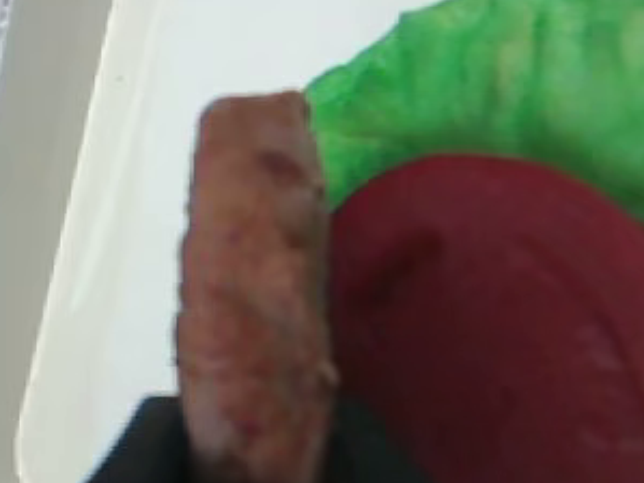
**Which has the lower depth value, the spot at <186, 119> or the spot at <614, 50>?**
the spot at <614, 50>

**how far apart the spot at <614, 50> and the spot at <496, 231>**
3.1 cm

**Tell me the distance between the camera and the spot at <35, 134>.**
24.6 cm

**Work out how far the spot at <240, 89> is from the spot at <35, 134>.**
5.5 cm

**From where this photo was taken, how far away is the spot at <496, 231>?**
15.7 cm

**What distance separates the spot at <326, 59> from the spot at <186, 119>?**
3.9 cm

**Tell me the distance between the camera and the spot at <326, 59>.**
21.2 cm

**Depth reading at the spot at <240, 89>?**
22.5 cm

